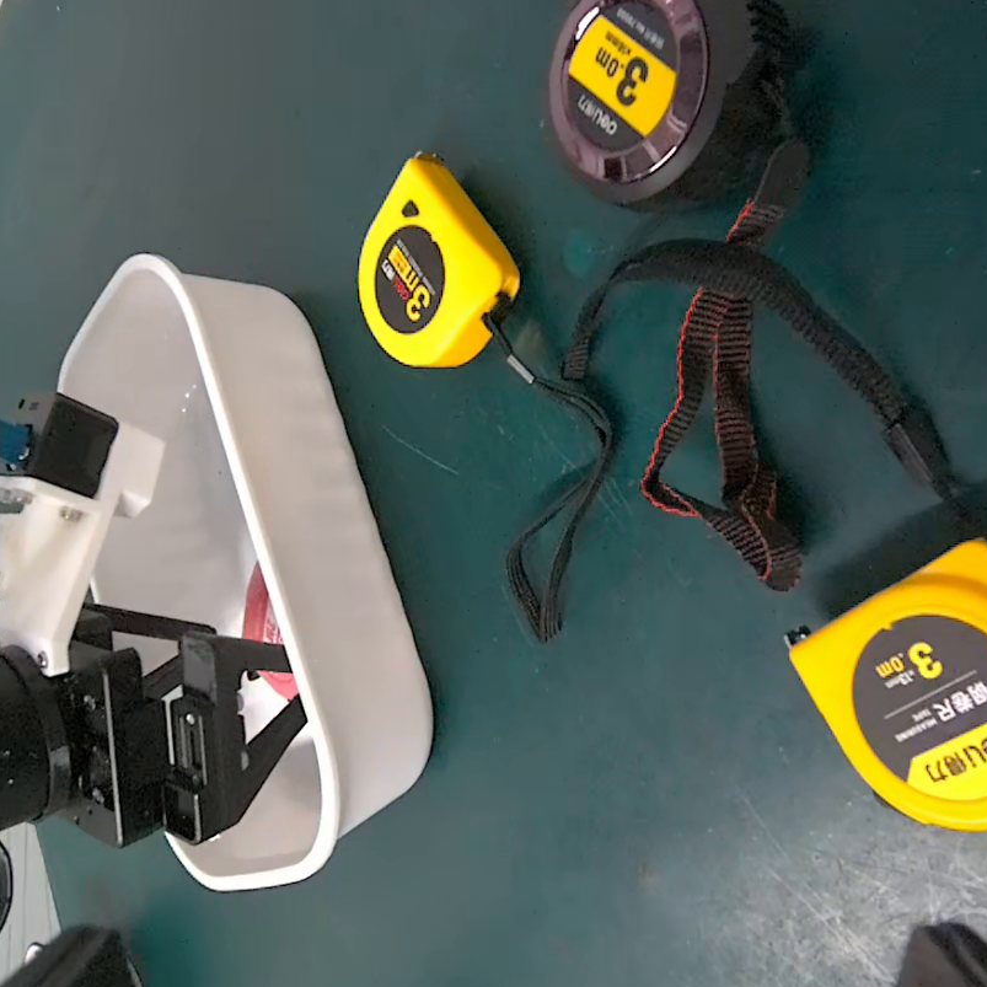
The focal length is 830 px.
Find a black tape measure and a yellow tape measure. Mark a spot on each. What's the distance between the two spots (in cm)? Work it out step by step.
Black tape measure: pixel (679, 47), depth ≈ 20.2 cm
Yellow tape measure: pixel (949, 676), depth ≈ 18.8 cm
Difference in the image plane ≈ 15.2 cm
Depth difference = 20.2 − 18.8 = 1.4 cm
Distance = √(difference in the image plane² + depth difference²) = √(15.2² + 1.4²) = 15.3 cm
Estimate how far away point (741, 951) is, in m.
0.262
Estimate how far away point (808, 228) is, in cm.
22.4
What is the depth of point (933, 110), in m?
0.200
